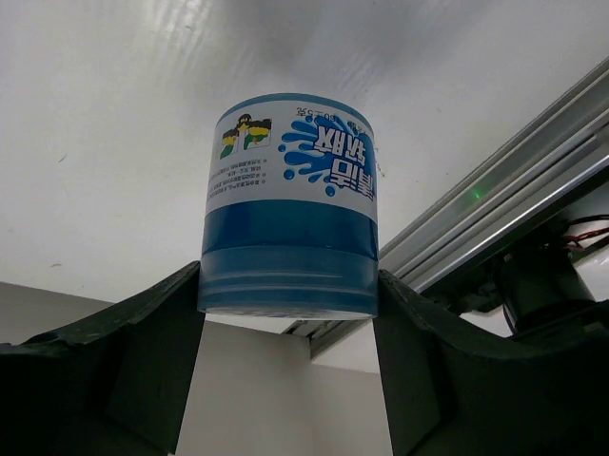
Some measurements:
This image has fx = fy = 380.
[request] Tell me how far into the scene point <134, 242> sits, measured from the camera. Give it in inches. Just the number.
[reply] 11.9
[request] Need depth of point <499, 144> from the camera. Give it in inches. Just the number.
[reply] 9.8
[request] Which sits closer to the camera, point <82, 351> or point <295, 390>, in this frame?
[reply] point <82, 351>
